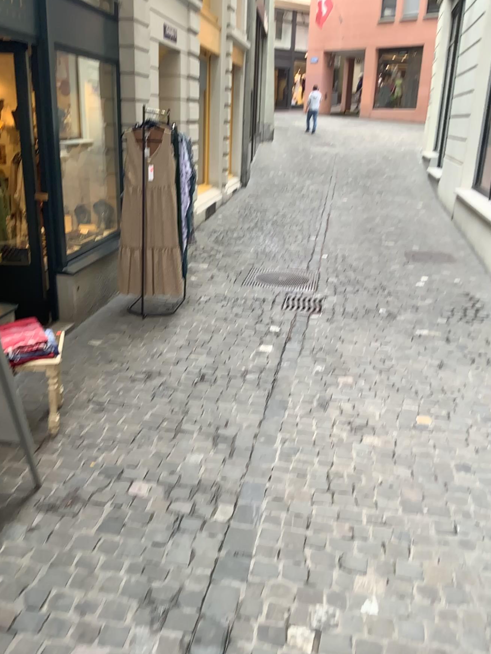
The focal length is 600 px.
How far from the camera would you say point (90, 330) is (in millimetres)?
4820

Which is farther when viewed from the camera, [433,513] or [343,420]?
[343,420]

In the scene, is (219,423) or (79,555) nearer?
(79,555)

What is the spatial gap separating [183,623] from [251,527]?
0.57m

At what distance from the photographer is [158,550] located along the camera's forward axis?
2361 mm

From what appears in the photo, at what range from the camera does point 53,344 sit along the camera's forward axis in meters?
3.14

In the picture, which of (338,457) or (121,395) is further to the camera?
(121,395)

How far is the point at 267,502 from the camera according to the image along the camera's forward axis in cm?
268

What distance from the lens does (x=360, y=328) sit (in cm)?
484

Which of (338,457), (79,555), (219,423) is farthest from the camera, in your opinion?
(219,423)

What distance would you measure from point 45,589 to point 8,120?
3.27 m

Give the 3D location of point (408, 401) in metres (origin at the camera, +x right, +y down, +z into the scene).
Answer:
(1.02, 0.46, 3.76)

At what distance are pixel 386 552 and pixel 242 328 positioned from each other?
8.60ft

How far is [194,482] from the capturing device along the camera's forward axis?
9.25 feet

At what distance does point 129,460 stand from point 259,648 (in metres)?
1.30

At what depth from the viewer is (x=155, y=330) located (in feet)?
15.6

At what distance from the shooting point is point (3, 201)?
395 centimetres

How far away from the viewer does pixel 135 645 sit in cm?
191

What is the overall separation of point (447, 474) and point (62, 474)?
1867mm

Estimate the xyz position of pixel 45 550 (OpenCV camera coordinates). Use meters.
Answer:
(-0.78, 0.87, 2.32)

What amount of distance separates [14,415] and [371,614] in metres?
1.60

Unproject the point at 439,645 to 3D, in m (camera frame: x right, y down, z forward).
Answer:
(0.63, 1.04, 1.96)

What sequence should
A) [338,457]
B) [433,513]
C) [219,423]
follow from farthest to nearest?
[219,423] → [338,457] → [433,513]
